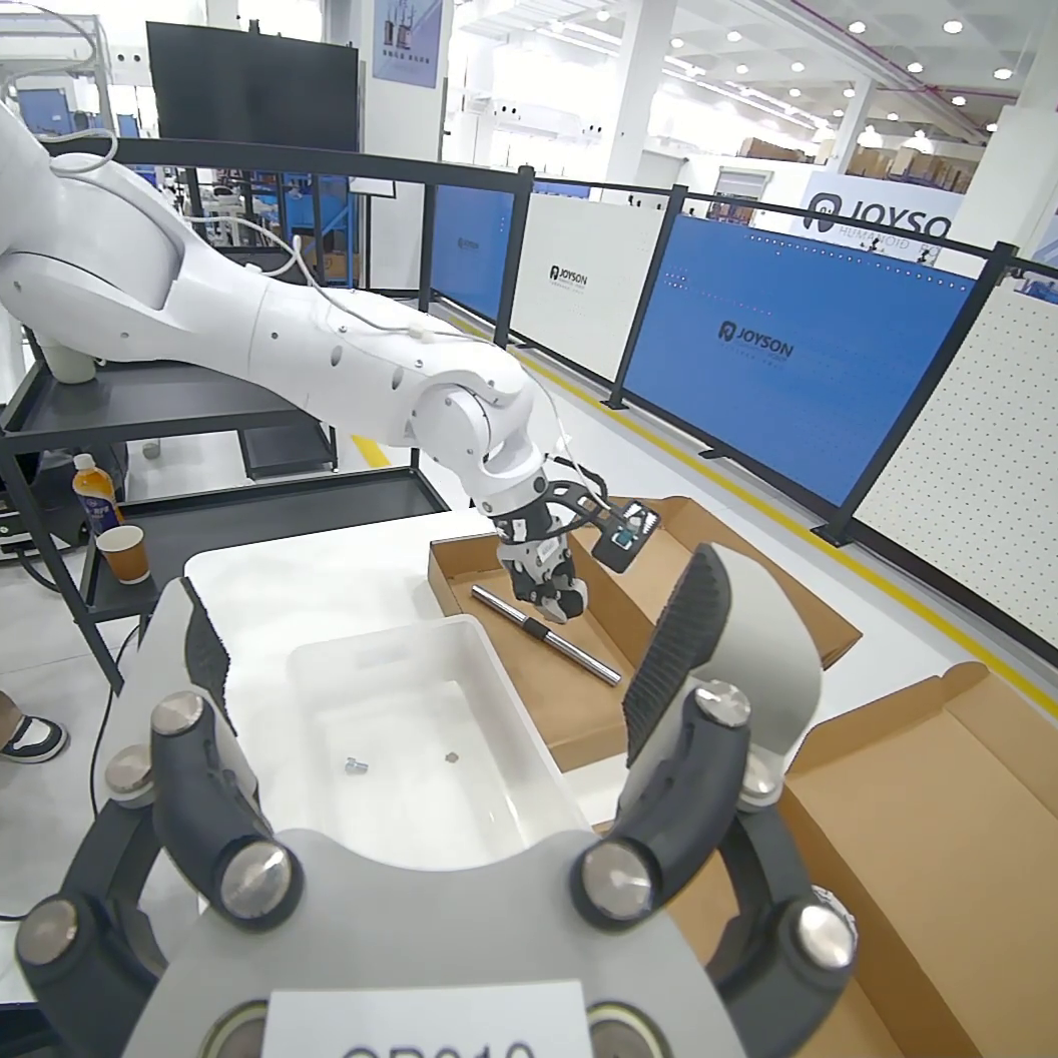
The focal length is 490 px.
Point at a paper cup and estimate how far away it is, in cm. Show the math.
Position in the image: (124, 554)
Endpoints: (113, 528), (144, 579)
Span in pixels = sqrt((144 - 113)**2 + (579 - 528)**2) = 60 px
True span ~ 9.8 cm
Distance from the camera = focal length * true span / span in pixels = 490 * 9.8 / 60 = 80.0 cm
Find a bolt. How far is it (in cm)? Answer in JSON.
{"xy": [355, 765], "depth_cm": 45.6}
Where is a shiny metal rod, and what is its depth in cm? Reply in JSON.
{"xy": [546, 635], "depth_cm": 59.3}
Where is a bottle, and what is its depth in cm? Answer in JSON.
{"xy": [94, 492], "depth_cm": 79.3}
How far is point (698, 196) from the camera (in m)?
1.980
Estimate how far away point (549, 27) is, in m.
3.519
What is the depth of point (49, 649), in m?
1.045
